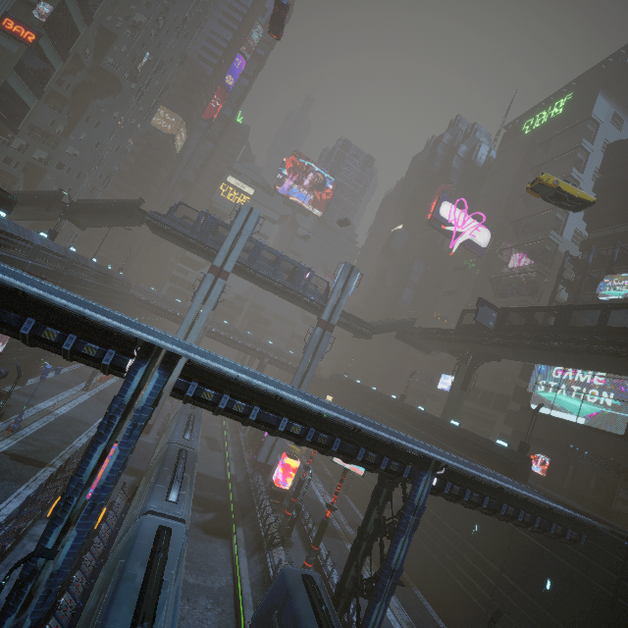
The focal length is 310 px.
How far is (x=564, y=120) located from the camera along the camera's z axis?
58.9 meters

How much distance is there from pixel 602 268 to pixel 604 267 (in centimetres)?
20

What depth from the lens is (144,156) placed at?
7875 centimetres

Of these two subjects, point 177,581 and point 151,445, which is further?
point 151,445

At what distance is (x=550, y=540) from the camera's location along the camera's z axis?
2044 centimetres

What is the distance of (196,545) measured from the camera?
2211 centimetres

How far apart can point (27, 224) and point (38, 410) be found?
36007 mm

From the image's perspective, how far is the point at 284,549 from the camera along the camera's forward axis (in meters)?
24.2

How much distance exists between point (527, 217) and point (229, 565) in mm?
66499

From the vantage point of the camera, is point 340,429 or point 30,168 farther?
point 30,168

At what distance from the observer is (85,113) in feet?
167

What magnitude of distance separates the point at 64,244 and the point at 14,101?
2383cm

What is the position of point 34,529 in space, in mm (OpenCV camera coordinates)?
(-14600, 11264, 16422)

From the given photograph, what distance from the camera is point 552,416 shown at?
33375 millimetres

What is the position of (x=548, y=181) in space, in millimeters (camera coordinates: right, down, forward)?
(16397, -9316, 22000)

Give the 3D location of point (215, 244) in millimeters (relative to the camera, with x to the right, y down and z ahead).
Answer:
(-11375, -7979, 36219)

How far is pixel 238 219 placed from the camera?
3584 cm

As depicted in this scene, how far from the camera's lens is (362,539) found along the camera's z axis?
17.0 metres

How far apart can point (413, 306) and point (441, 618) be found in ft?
196

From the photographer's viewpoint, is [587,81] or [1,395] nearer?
[1,395]

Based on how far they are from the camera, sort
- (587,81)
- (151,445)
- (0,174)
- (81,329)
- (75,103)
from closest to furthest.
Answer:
1. (81,329)
2. (151,445)
3. (0,174)
4. (75,103)
5. (587,81)

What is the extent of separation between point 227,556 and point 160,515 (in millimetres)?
11435

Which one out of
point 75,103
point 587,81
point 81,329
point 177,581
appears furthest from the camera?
point 587,81
